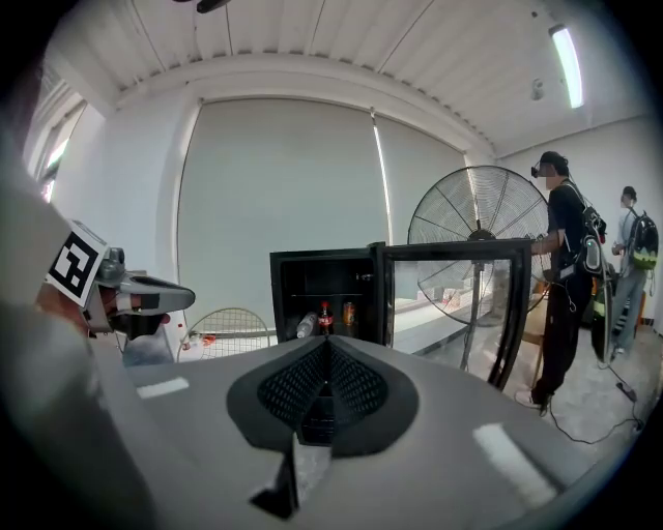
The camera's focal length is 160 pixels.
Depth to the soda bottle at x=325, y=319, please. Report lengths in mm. 625
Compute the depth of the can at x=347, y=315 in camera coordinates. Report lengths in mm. 761
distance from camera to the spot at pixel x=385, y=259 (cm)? 43.2
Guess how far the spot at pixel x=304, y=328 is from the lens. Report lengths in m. 0.642
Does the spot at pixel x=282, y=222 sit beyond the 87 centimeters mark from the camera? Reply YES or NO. YES
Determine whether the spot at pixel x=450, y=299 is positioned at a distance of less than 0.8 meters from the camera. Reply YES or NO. YES
